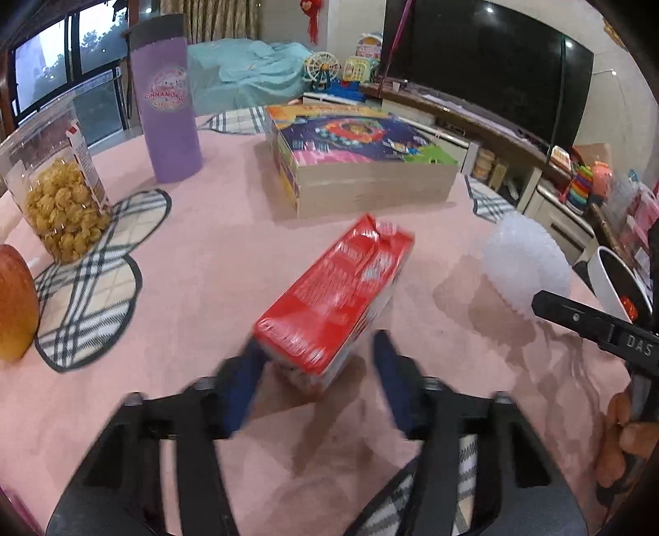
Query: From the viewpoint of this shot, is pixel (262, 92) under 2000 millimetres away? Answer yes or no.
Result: Yes.
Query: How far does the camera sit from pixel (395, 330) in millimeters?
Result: Roughly 139 millimetres.
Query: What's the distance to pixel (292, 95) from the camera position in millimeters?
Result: Roughly 1418 millimetres.
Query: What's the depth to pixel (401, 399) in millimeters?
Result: Roughly 76 millimetres.
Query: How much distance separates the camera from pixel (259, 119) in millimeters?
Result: Roughly 381 millimetres.
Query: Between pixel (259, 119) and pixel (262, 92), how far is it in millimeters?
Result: Roughly 1282 millimetres.
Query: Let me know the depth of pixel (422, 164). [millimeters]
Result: Roughly 204 millimetres.
